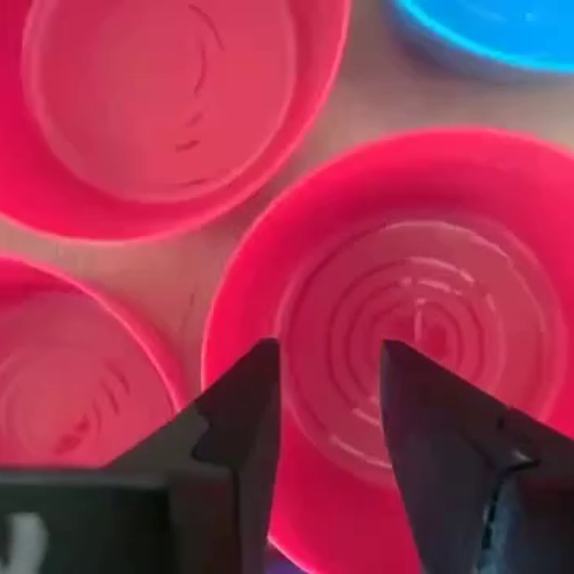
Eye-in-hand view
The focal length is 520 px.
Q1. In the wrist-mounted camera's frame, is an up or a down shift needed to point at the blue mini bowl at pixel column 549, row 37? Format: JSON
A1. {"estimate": "up"}

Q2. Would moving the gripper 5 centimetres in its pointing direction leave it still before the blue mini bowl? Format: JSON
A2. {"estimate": true}

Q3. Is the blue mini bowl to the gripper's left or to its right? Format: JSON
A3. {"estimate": "right"}

